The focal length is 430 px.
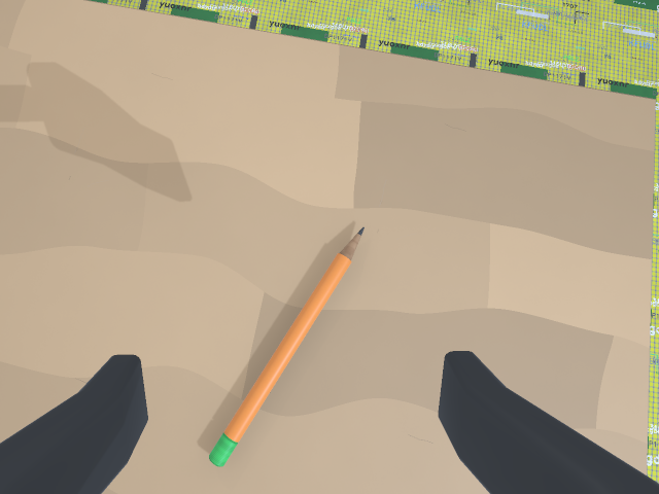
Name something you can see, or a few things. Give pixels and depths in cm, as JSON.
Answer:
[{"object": "pen", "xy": [283, 354], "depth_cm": 21.1}]

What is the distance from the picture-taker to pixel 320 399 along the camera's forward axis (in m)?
0.217

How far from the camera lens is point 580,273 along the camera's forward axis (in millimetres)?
244

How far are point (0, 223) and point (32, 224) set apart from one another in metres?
0.017

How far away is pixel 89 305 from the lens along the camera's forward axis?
0.212 m

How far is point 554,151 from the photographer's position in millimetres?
255

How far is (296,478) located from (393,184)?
0.161 metres

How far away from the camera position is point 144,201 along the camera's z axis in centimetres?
22.5

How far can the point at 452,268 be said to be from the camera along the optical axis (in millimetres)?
237

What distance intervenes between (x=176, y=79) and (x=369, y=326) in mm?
176

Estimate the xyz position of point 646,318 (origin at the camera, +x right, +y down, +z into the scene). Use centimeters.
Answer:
(17.0, 3.9, 24.4)

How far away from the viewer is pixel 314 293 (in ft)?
0.718

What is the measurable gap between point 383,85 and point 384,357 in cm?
15.4

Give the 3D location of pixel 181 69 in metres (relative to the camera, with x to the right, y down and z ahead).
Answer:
(-0.085, -0.102, 0.240)

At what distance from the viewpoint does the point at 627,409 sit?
0.234m
